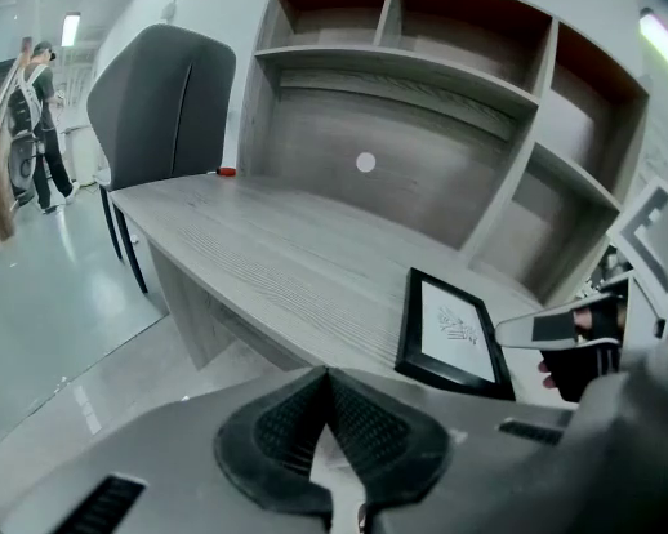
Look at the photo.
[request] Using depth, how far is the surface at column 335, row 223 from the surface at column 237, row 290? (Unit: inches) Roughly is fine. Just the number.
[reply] 9
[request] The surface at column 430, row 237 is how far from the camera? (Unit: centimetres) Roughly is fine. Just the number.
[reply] 44
